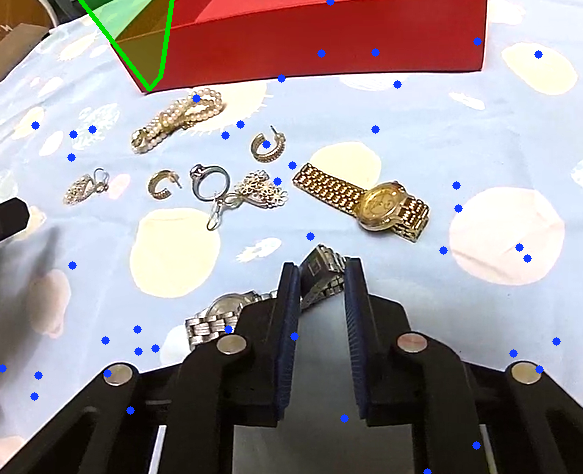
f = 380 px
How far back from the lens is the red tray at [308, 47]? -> Approximately 187 mm.
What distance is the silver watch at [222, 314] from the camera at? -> I'd say 149 mm.
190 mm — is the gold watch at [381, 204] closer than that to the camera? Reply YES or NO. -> YES.
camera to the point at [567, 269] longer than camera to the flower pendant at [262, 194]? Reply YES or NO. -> NO.
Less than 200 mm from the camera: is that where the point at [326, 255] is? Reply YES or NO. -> YES.
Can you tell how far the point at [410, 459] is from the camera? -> 105 mm or so.
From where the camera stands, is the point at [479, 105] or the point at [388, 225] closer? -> That's the point at [388, 225].
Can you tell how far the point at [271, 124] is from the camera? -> It's 198 mm away.
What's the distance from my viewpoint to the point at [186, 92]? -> Close to 238 mm.
